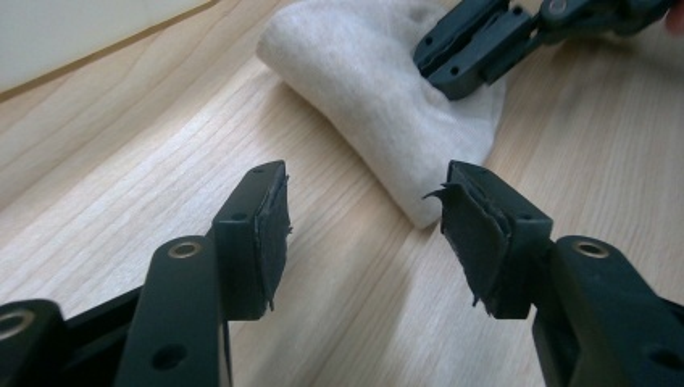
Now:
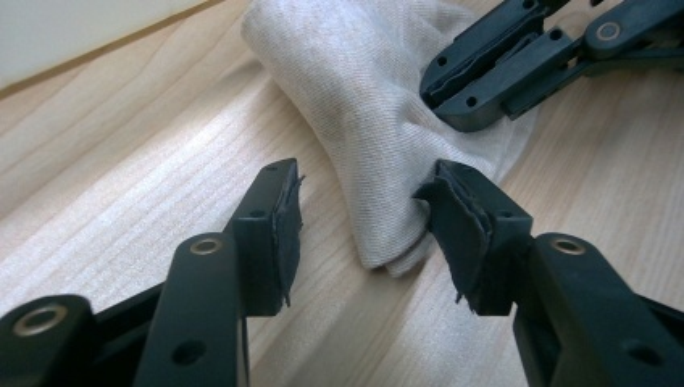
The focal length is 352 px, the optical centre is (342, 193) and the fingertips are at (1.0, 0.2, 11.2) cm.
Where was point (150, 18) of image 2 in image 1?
[131, 30]
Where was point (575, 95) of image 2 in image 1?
[534, 66]
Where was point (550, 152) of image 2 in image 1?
[517, 120]
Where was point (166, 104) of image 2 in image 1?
[150, 105]
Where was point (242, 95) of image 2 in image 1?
[219, 96]
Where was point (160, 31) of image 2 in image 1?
[141, 41]
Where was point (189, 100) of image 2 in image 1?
[171, 101]
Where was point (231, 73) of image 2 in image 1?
[208, 76]
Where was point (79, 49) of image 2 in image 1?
[66, 59]
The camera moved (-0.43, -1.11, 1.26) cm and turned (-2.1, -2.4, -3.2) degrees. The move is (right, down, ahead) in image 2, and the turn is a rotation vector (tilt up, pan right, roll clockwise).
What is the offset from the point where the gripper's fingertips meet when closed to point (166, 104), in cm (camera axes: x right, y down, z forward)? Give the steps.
In image 1: (150, 105)
Lens distortion: small
Corrected for the turn = (150, 105) rotated by (2.1, 2.4, 3.2) degrees = (172, 83)
Parallax in y = 83 - 104 = -21 px
Pixels from centre = 83 - 193 = -110 px
Depth = (focal length * move down - pixels from centre * move ahead) / parallax = (352 * (-1.11) - (-110) * 1.26) / (-21) = (-390.72 - (-138.6)) / (-21) = -252.12 / (-21) = 12.0 cm
Right of the camera = (x - centre x) * depth / focal length = (166 - 342) * 12.0 / 352 = -6.0 cm
Down from the camera = (y - centre y) * depth / focal length = (104 - 193) * 12.0 / 352 = -3.0 cm
Offset = (right, down, depth) - fingertips = (-6.0, -3.0, 12.0) - (1.0, 0.2, 11.2) = (-7.0, -3.2, 0.8) cm
Is that point where the fingertips would close? no
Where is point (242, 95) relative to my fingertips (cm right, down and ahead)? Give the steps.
In image 1: (219, 96)
Lens distortion: small
Corrected for the turn = (219, 96) rotated by (2.1, 2.4, 3.2) degrees = (240, 77)
Parallax in y = 77 - 95 = -18 px
Pixels from centre = 77 - 193 = -116 px
Depth = (focal length * move down - pixels from centre * move ahead) / parallax = (352 * (-1.11) - (-116) * 1.26) / (-18) = (-390.72 - (-146.16)) / (-18) = -244.56 / (-18) = 13.6 cm
Right of the camera = (x - centre x) * depth / focal length = (242 - 342) * 13.6 / 352 = -3.9 cm
Down from the camera = (y - centre y) * depth / focal length = (95 - 193) * 13.6 / 352 = -3.8 cm
Offset = (right, down, depth) - fingertips = (-3.9, -3.8, 13.6) - (1.0, 0.2, 11.2) = (-4.9, -4.0, 2.4) cm
Is that point where the fingertips would close? no
